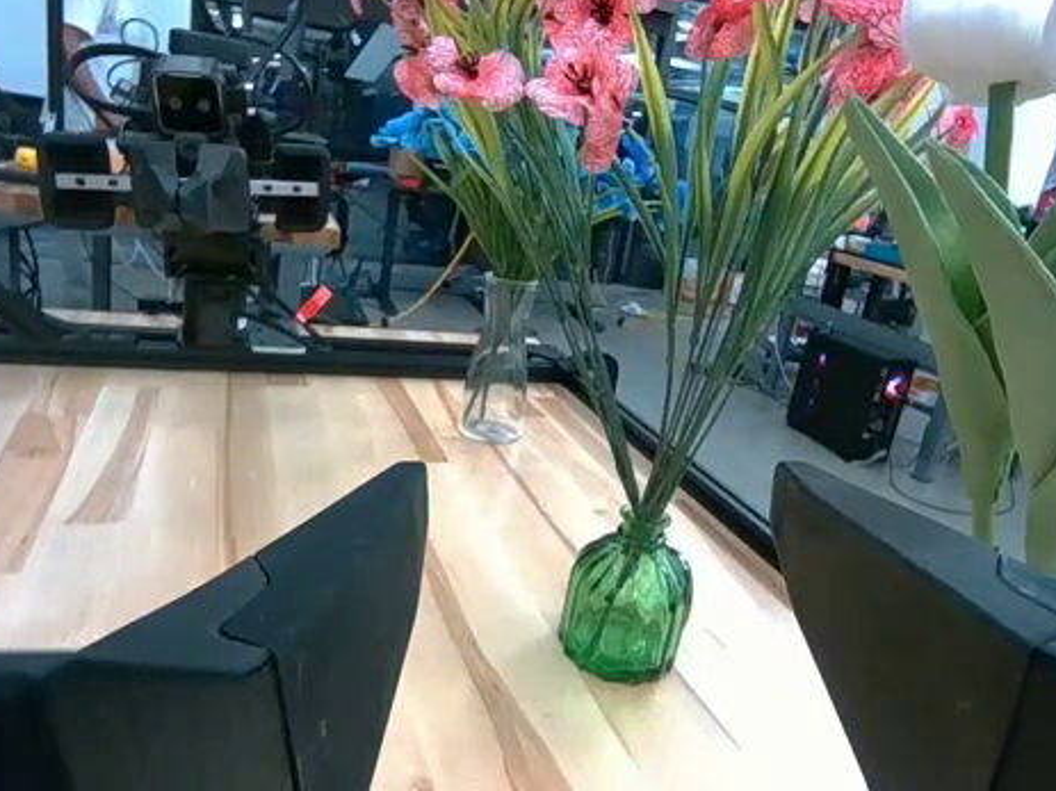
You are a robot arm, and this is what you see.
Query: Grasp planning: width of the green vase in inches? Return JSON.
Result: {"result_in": 2.5}
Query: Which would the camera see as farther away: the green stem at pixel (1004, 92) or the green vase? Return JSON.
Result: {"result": "green vase"}
